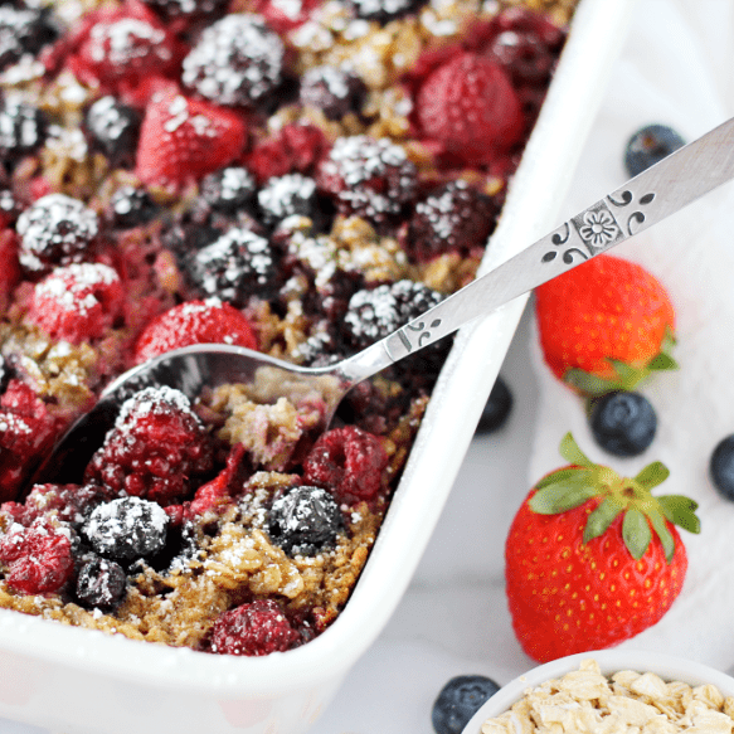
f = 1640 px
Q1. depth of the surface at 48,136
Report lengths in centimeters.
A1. 37.5 centimeters

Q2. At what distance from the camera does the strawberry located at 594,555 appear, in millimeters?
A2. 330 millimeters

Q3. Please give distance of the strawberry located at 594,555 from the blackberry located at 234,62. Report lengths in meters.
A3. 0.136 meters

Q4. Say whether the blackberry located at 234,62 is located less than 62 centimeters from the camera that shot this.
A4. Yes

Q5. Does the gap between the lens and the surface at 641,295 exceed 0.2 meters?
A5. Yes

